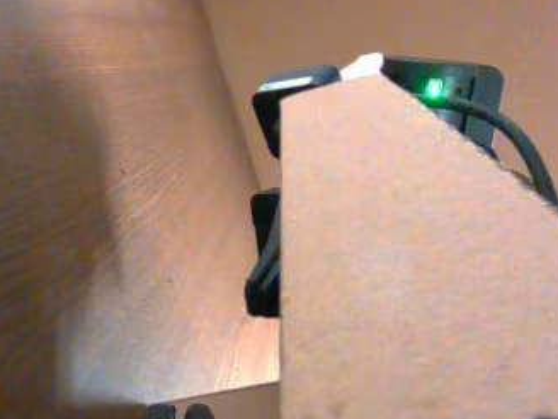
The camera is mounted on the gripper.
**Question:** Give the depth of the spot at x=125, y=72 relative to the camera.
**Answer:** roughly 39.6 cm

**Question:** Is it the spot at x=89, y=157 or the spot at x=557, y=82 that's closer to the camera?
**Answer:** the spot at x=89, y=157

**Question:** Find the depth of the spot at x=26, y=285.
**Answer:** roughly 20.5 cm

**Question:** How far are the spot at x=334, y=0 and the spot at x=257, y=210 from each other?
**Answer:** roughly 63.7 cm

